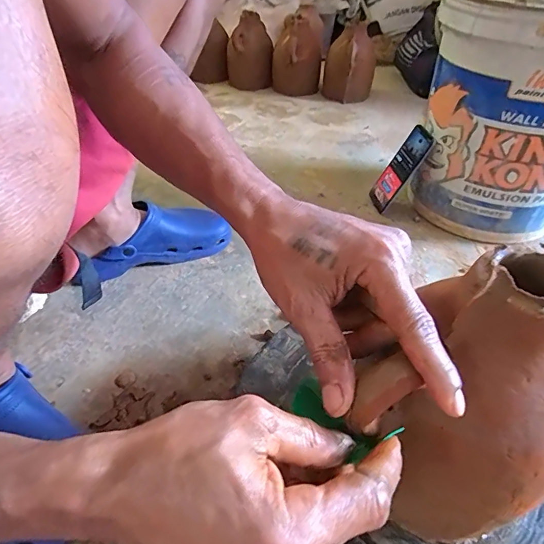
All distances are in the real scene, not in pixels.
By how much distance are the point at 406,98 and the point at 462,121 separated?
0.669 m

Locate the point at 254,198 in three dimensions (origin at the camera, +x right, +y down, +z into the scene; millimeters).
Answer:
(-12, -49, 270)

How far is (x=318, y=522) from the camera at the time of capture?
170mm

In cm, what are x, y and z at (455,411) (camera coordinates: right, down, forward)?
(9.2, 7.0, 20.7)

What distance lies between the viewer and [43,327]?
550mm

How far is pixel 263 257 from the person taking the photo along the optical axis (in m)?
0.258

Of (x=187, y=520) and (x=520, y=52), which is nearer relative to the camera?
(x=187, y=520)

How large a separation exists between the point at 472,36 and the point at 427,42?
694mm

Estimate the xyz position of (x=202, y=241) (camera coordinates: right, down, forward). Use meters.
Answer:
(-0.111, -0.049, 0.645)

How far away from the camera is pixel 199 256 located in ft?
2.152

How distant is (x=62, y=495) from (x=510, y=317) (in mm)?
235

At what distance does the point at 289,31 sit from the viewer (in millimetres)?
1164

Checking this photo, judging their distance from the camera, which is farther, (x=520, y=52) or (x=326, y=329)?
(x=520, y=52)

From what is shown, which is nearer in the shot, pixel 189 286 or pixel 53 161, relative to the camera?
pixel 53 161

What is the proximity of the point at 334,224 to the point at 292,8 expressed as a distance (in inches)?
59.77

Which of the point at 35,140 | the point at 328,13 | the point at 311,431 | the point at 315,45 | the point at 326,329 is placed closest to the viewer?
the point at 35,140

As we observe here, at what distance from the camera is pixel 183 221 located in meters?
0.635

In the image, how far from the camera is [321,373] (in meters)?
0.230

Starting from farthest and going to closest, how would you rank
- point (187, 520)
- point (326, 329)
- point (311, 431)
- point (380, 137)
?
point (380, 137), point (326, 329), point (311, 431), point (187, 520)

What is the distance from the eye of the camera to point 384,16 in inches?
57.79

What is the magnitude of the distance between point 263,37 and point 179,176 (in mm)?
1077

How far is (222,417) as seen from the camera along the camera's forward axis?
0.195 meters

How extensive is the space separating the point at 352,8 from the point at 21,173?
67.93 inches
